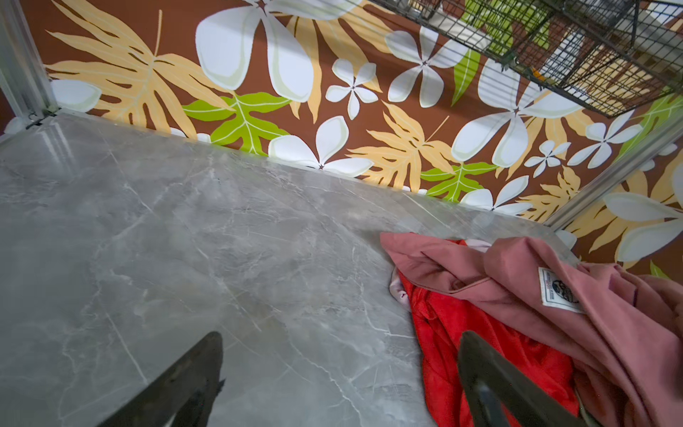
### How far away from the viewer does the red garment at (444, 316) sit?
approx. 11.5in

### How far away from the viewer does the cloth at (622, 344) sit?
approx. 7.8in

### To get my fingers lined up with the cloth at (622, 344), which way and how far do I move sideways?
right by 9.2in

### Before grasping the red garment at (444, 316), should you move the gripper right?
yes

